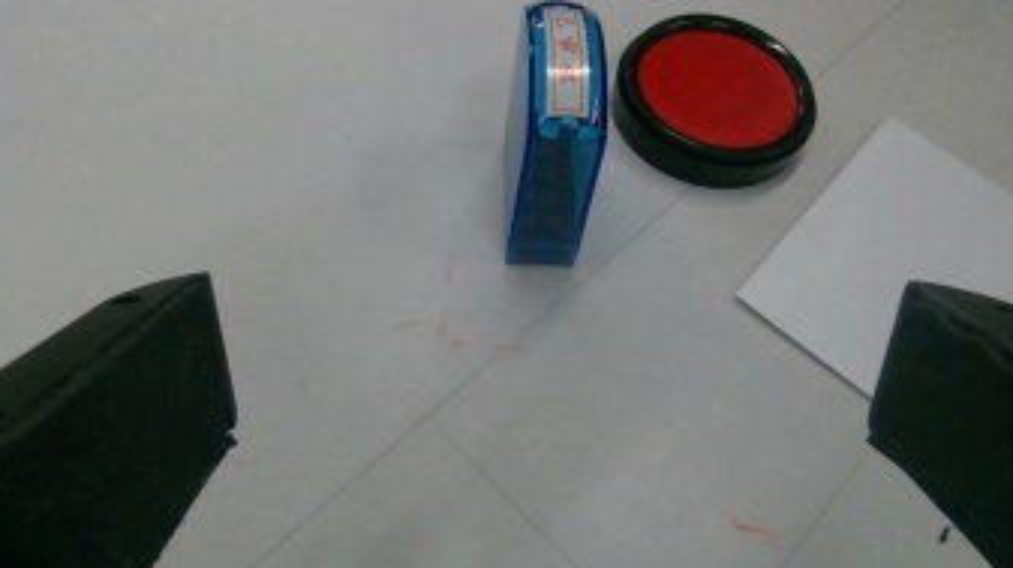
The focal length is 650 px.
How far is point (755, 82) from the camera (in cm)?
22.2
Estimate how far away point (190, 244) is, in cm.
19.1
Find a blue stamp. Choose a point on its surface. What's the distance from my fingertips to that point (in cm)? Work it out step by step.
Where the fingertips would meet: pixel (536, 332), depth ≈ 10.8 cm
Blue stamp: pixel (554, 136), depth ≈ 15.5 cm
Ahead = object depth - fingertip depth = 15.5 - 10.8 = 4.7 cm
Right of the fingertips ≈ 0.6 cm
Down from the fingertips ≈ -4.9 cm
Straight-line distance = sqrt(ahead^2 + right^2 + down^2) = sqrt(4.7^2 + 0.6^2 + (-4.9)^2) = 6.8 cm
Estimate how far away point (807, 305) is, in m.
0.198
